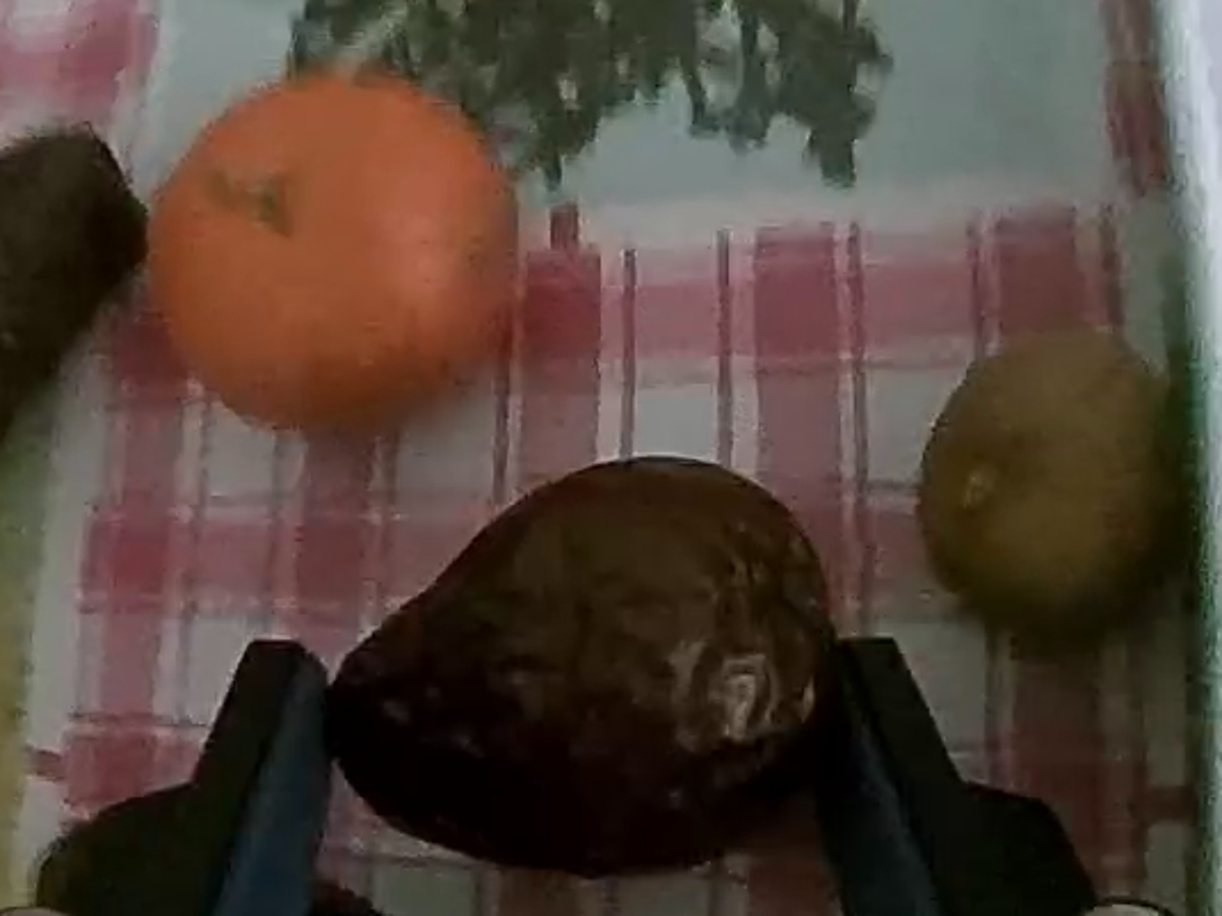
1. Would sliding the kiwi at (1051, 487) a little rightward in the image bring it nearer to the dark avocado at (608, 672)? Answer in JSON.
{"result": "no"}
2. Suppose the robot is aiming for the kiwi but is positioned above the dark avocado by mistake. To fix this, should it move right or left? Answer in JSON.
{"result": "right"}
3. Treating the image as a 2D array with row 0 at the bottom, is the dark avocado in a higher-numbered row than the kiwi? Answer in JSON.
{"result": "no"}
